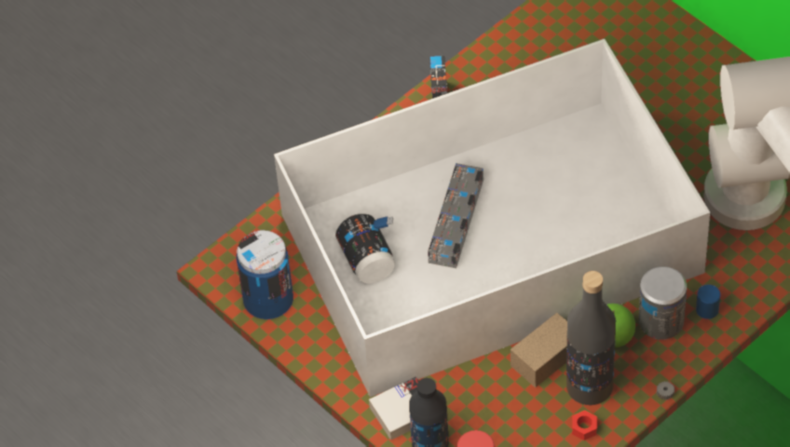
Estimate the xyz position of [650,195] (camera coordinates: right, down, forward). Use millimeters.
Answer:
(434, -48, 4448)

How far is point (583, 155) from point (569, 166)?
0.107 ft

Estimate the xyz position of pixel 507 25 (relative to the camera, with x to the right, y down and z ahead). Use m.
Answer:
(0.201, -0.354, 4.688)

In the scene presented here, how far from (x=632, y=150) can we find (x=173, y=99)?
5.268 ft

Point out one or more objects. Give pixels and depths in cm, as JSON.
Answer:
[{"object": "can", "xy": [662, 303], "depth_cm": 419.1}, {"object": "bottle", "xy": [429, 415], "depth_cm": 406.7}]

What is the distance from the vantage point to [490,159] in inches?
177.47

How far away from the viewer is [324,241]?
4421 millimetres

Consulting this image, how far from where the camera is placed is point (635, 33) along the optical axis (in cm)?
466.3

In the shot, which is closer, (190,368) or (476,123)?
(476,123)

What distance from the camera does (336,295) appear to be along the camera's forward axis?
165.74 inches

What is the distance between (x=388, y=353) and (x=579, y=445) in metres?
0.338

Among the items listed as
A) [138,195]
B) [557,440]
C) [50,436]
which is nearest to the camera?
[557,440]

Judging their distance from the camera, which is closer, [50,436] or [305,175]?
[305,175]

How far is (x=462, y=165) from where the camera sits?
445.9 cm

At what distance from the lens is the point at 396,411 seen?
4189 mm

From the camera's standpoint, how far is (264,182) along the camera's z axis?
223.08 inches

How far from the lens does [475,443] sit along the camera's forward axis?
4.045m

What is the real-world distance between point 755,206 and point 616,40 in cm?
45.4
